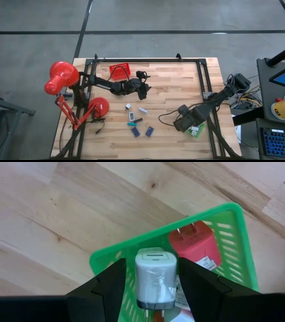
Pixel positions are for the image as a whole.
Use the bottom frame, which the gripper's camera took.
Question: How far is the pink block at (x=195, y=244) displaced vertically from the end effector's aim, in the end effector frame (cm)?
Answer: Up by 1.3 cm.

Question: How far should the fingers shift up or down, in the wrist frame, to be in line with the white block at (x=155, y=278) (cm)?
Answer: Down by 0.1 cm.

Question: Gripper pointing at the green tray at (x=231, y=246) with under 4.2 cm of offset from its axis?
Answer: No.

Question: depth from camera for the green tray at (x=231, y=246)
(in cm)
Answer: 11.4 cm.

Question: For alignment with the pink block at (x=195, y=244), would you move the gripper left or right?
Answer: Right.

